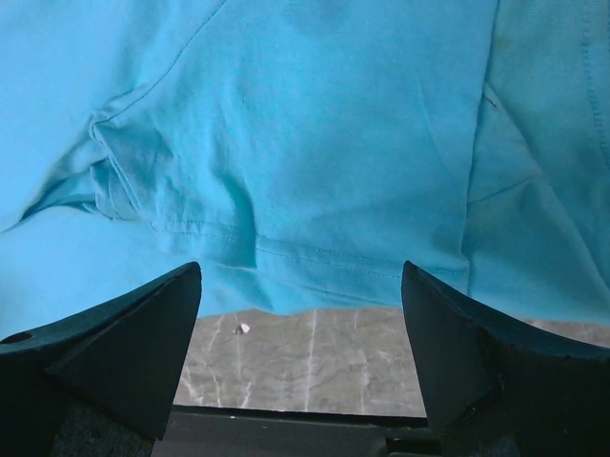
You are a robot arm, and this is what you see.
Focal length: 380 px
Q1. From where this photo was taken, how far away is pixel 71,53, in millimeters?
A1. Around 198 millimeters

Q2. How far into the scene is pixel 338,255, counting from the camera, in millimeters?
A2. Around 182 millimeters

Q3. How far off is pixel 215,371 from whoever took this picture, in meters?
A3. Around 0.271 meters

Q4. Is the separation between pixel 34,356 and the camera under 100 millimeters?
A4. Yes

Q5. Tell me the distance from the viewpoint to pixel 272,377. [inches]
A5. Around 10.0 inches

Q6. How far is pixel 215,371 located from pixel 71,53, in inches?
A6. Around 8.6 inches

